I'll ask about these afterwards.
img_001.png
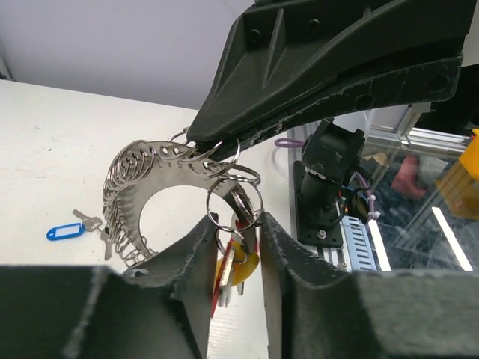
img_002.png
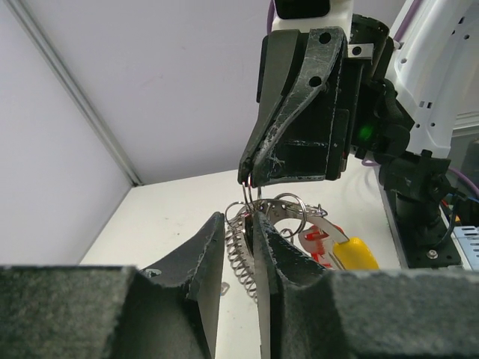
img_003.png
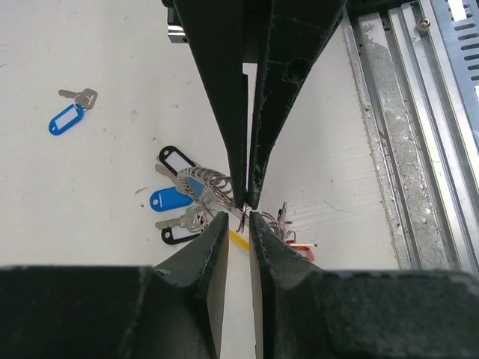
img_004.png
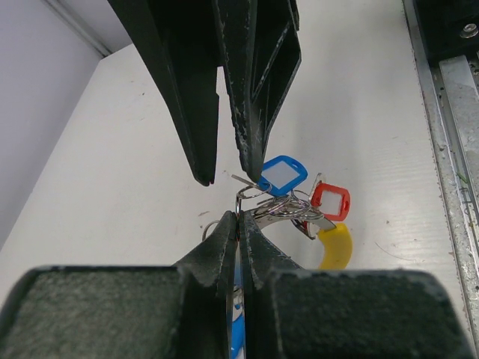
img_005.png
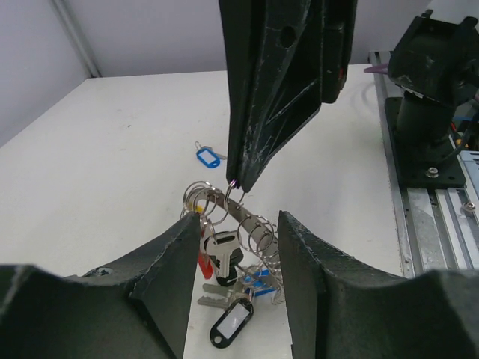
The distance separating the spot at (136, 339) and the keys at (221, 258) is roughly 12.9 cm.
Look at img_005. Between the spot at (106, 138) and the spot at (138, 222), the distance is 23.9 cm.
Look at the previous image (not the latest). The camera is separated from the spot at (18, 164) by 60.5 cm.
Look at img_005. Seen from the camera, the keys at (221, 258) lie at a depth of 19.4 cm.
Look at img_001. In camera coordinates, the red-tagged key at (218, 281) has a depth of 12.7 cm.
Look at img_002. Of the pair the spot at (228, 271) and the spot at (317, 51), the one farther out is the spot at (228, 271).
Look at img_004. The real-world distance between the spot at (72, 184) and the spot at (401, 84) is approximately 53.6 cm.
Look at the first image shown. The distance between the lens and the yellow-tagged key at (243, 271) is 13.9 cm.
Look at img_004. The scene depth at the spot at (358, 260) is 23.6 cm.
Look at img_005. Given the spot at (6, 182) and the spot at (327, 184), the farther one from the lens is the spot at (6, 182).
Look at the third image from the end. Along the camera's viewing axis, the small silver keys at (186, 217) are 29.0 cm out.
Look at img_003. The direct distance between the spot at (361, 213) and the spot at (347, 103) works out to 10.7 cm.
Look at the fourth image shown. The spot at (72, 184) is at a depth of 53.2 cm.
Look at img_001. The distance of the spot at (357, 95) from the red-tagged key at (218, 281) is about 10.5 cm.
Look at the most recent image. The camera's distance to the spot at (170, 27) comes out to 68.8 cm.
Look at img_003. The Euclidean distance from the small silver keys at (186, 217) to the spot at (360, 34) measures 25.8 cm.
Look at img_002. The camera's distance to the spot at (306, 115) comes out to 19.2 cm.
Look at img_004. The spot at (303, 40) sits 40.3 cm from the camera.
